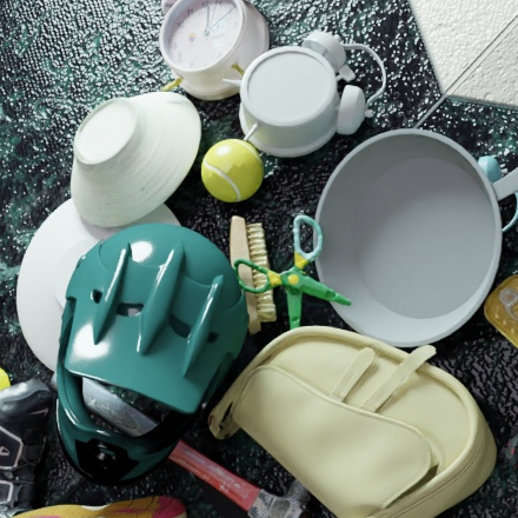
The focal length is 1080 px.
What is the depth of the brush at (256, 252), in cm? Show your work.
Edges: (237, 216), (256, 333)
Physical span across the view ≈ 12.2 cm
Span in the image = √((256 − 237)² + (333 − 216)²) = 119 px
Depth = focal length × physical span / span in the image = 1080 × 12.2 / 119 = 110.7 cm
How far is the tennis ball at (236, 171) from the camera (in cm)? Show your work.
Edges: (232, 138), (232, 203)
Physical span across the view ≈ 6.8 cm
Span in the image = 203 − 138 = 65 px
Depth = focal length × physical span / span in the image = 1080 × 6.8 / 65 = 113.0 cm
